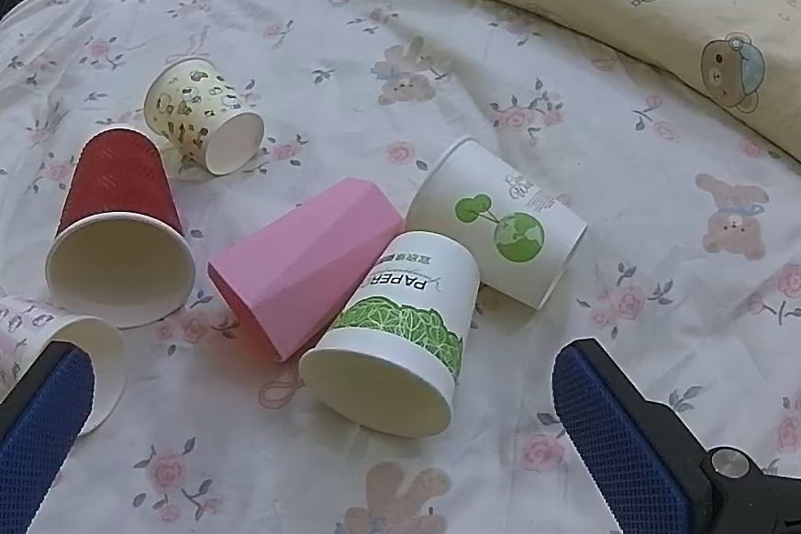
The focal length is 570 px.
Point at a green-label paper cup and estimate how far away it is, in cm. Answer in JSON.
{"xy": [388, 363], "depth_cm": 21.3}
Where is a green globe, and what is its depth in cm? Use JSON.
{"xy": [516, 235], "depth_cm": 26.2}
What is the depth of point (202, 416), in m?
0.281
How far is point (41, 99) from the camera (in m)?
0.513
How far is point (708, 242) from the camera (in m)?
0.269
